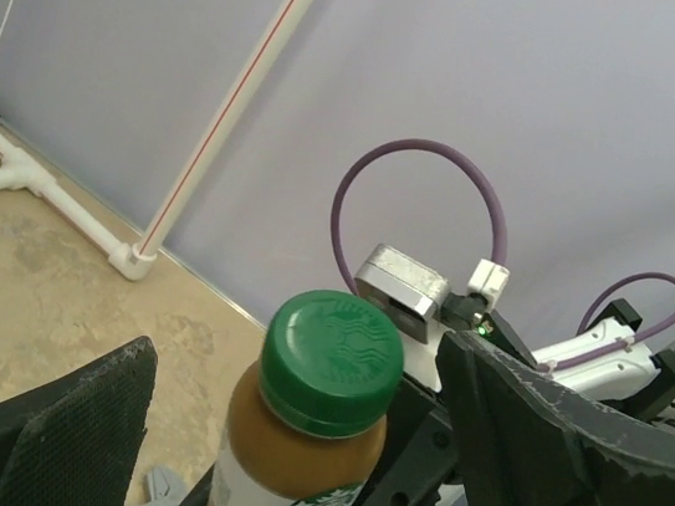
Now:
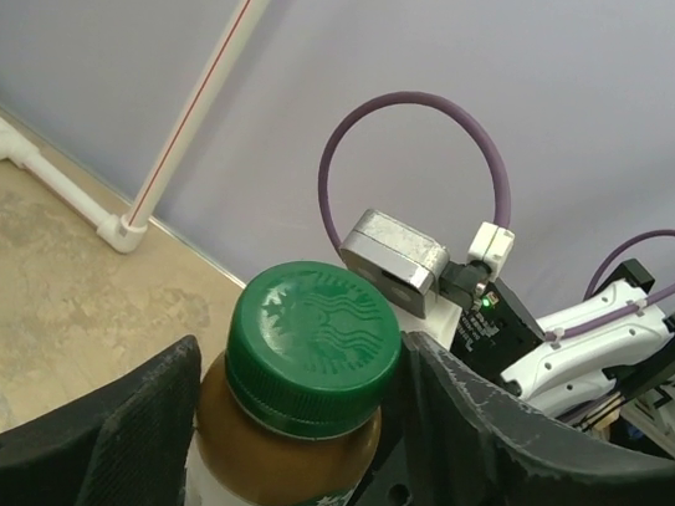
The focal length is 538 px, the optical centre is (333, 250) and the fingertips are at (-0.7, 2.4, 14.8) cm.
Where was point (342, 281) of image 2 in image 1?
[357, 307]
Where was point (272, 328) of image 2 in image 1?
[298, 345]
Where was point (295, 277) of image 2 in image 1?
[318, 304]
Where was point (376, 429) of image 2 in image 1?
[380, 437]
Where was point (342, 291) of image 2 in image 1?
[357, 316]
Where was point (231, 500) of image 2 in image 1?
[257, 490]
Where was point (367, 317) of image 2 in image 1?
[377, 338]
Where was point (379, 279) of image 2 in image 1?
[387, 306]
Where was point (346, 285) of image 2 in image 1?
[360, 311]
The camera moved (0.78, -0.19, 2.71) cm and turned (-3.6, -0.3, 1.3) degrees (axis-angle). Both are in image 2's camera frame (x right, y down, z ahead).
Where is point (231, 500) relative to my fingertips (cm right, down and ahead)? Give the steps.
In image 1: (257, 490)
Lens distortion: small
Without the rotation = (257, 490) rotated by (3.6, 0.3, -1.3) degrees = (267, 452)
Parallax in y = 452 - 500 = -48 px
Pixels from centre = 452 - 250 = 202 px
Depth = (focal length · move down - pixels from centre · move ahead) / parallax = (538 · (-0.19) - 202 · 2.71) / (-48) = (-102.22 - 547.42) / (-48) = -649.64 / (-48) = 13.5 cm
Right of the camera = (x - centre x) · depth / focal length = (231 - 333) · 13.5 / 538 = -2.6 cm
Down from the camera = (y - centre y) · depth / focal length = (500 - 250) · 13.5 / 538 = 6.3 cm
From the fingertips = (right, down, depth) - fingertips = (-2.6, 6.3, 13.5) - (-0.7, 2.4, 14.8) = (-1.9, 3.9, -1.3) cm
Between the fingers? maybe
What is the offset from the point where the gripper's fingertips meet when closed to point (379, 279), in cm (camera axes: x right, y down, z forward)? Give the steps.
In image 1: (387, 306)
Lens distortion: small
Without the rotation = (387, 306) rotated by (3.6, 0.3, -1.3) degrees = (390, 271)
Parallax in x = 390 - 379 = 11 px
Pixels from centre = 390 - 333 = 57 px
Depth = (focal length · move right - pixels from centre · move ahead) / parallax = (538 · 0.78 - 57 · 2.71) / 11 = (419.64 - 154.47) / 11 = 265.17 / 11 = 24.1 cm
Right of the camera = (x - centre x) · depth / focal length = (379 - 333) · 24.1 / 538 = 2.1 cm
Down from the camera = (y - centre y) · depth / focal length = (279 - 250) · 24.1 / 538 = 1.3 cm
From the fingertips = (right, down, depth) - fingertips = (2.1, 1.3, 24.1) - (-0.7, 2.4, 14.8) = (2.8, -1.1, 9.3) cm
Between the fingers? no
